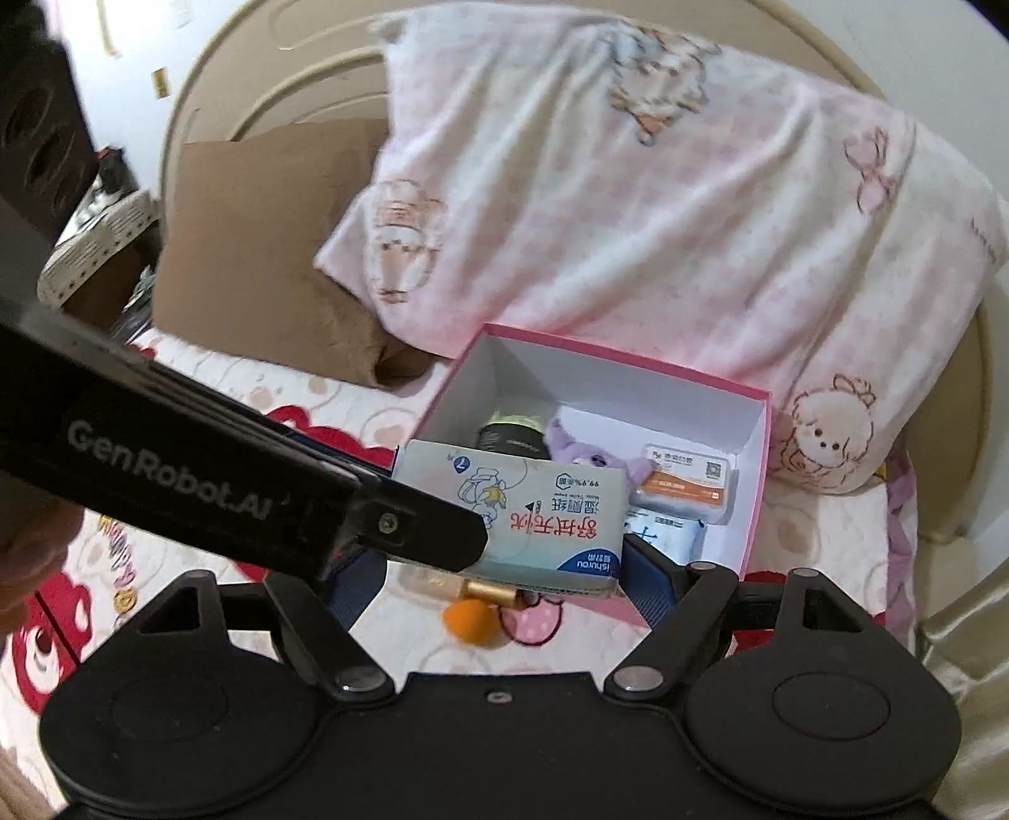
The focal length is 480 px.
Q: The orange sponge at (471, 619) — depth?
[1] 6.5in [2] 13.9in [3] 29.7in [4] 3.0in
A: 2
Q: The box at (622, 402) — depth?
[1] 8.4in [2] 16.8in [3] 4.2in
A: 2
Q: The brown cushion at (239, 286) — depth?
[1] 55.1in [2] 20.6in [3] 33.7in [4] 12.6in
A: 2
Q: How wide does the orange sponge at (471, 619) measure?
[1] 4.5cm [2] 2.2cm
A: 1
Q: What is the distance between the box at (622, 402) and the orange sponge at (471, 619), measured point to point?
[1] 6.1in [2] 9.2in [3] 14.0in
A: 2
